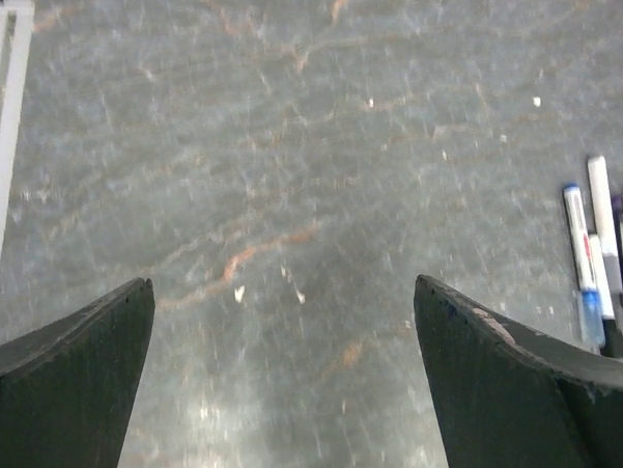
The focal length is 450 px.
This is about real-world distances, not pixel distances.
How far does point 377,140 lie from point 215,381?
0.784 ft

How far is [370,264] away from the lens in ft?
1.191

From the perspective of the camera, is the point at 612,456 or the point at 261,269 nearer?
the point at 612,456

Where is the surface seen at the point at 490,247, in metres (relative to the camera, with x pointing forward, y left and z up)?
(0.379, -0.148, -0.011)

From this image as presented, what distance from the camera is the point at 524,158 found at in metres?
0.406

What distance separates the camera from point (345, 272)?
359 mm

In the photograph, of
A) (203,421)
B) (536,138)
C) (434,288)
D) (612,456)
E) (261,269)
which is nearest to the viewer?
(612,456)

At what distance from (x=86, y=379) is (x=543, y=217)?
389 millimetres

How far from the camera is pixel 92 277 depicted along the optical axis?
0.335 m

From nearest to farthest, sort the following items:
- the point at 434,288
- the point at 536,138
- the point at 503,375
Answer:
the point at 503,375 < the point at 434,288 < the point at 536,138

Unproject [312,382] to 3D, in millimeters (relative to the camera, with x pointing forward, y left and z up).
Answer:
(333, 0, -110)

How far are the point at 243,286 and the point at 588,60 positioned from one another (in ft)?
1.301

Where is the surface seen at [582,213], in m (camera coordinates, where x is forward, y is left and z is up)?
(0.385, -0.226, 0.017)

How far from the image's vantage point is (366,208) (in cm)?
37.6

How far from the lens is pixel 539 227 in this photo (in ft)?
1.276

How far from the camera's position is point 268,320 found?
34.2cm

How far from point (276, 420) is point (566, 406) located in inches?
11.14

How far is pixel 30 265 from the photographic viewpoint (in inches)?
13.06

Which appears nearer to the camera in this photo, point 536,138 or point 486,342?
point 486,342

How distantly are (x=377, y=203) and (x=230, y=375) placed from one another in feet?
0.590

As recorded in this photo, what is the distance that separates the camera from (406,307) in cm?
35.7

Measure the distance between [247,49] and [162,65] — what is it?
0.256ft

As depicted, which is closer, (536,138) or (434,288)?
(434,288)
